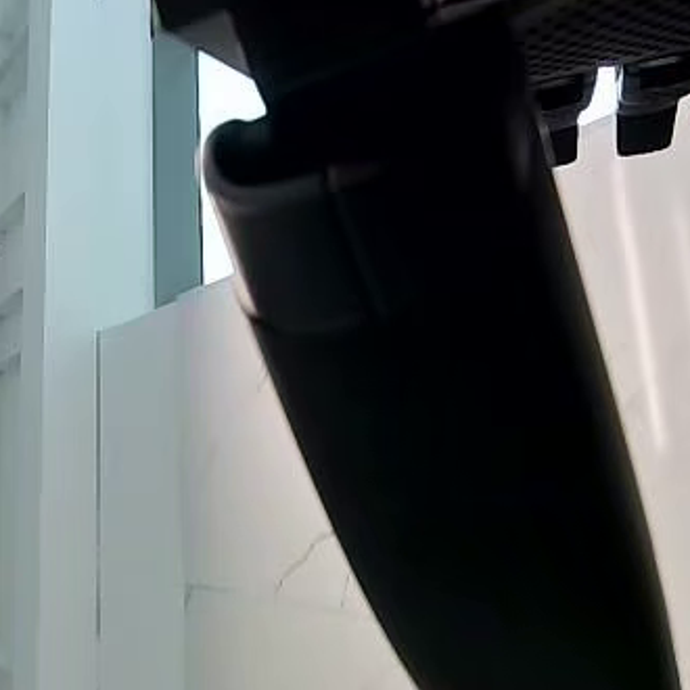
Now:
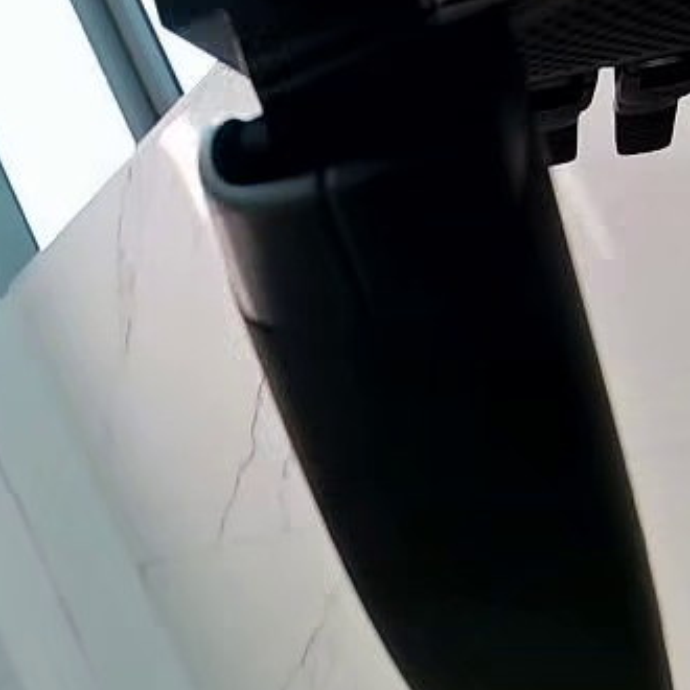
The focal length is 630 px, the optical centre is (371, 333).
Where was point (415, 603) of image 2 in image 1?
on the gripper
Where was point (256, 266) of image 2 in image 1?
on the gripper
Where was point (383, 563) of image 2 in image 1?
on the gripper
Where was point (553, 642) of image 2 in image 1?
on the gripper
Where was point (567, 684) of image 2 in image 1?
on the gripper
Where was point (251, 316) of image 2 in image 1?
on the gripper
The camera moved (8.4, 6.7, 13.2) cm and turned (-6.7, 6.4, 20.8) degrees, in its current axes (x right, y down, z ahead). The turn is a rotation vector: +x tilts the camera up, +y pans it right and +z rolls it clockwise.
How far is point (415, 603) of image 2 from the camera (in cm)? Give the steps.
Same point in image 1: it moves with the camera, so can't triangulate
Estimated depth ~ 6.0 cm
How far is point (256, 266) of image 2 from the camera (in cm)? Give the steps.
Same point in image 1: it moves with the camera, so can't triangulate
Estimated depth ~ 5.1 cm
